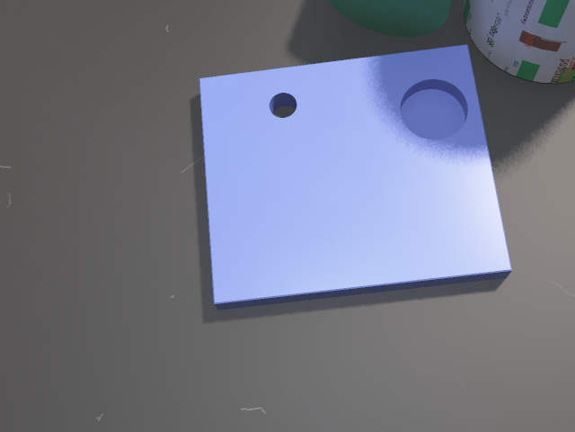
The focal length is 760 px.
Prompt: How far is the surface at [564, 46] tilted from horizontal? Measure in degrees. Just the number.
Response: 90

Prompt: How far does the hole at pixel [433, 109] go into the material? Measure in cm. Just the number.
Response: 1

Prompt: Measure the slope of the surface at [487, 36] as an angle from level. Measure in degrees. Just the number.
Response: 90

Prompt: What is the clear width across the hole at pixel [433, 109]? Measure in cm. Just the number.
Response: 3

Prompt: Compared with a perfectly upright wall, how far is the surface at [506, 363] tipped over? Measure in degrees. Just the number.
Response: 90

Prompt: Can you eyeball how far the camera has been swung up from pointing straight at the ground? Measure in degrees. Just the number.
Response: 19

